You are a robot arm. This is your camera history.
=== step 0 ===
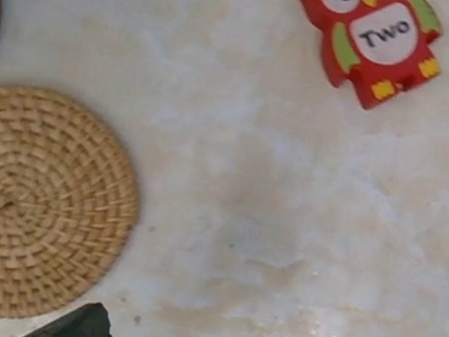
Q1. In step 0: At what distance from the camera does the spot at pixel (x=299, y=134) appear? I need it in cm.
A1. 29.4 cm

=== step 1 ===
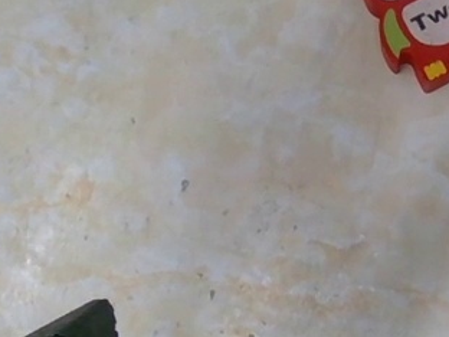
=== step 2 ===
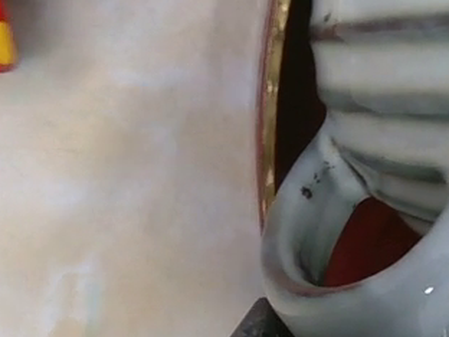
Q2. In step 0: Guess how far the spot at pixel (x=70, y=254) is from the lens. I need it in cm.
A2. 27.6 cm

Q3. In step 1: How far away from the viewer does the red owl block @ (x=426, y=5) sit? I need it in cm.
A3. 28.3 cm

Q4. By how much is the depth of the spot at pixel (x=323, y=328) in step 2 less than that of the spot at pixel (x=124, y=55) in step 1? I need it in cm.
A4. 24.2 cm

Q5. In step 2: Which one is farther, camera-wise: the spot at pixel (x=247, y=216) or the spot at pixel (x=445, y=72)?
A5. The spot at pixel (x=247, y=216)

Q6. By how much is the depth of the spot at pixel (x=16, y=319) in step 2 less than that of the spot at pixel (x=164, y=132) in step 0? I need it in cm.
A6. 15.4 cm

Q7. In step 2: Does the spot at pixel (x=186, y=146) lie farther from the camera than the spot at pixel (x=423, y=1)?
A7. Yes

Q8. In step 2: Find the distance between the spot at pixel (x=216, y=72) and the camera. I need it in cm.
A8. 14.0 cm

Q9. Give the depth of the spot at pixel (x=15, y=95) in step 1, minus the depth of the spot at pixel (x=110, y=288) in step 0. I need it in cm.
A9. 7.6 cm

